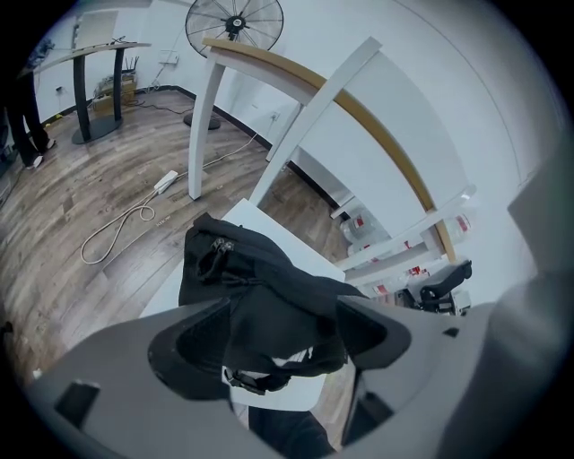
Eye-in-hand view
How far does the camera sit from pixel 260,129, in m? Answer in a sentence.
The camera is separated from pixel 260,129 by 1.360 meters.

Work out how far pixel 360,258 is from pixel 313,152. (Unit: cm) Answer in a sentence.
Pixel 360,258 and pixel 313,152 sit about 31.5 centimeters from each other.

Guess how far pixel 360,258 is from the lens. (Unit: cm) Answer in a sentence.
The distance between the lens and pixel 360,258 is 36.9 centimeters.

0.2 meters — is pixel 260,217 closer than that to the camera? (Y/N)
N

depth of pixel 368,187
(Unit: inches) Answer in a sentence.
Measured from the camera, pixel 368,187 is 9.5 inches away.

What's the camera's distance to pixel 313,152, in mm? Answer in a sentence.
Measured from the camera, pixel 313,152 is 232 millimeters away.

